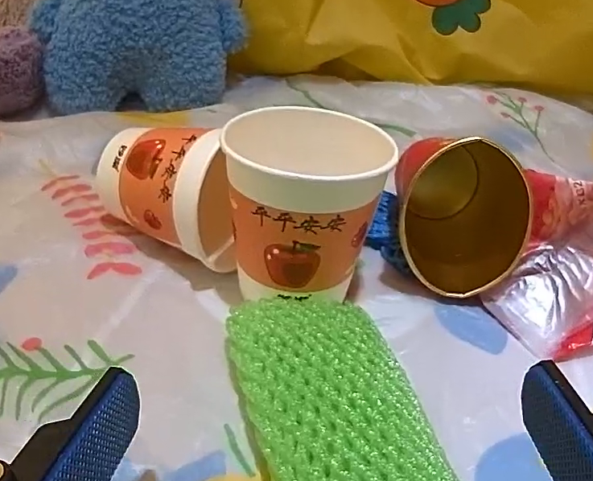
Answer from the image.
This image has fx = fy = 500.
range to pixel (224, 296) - 0.23 m
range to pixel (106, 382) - 0.10 m
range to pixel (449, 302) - 0.24 m
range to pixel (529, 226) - 0.21 m
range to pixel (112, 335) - 0.20 m
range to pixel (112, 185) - 0.24 m
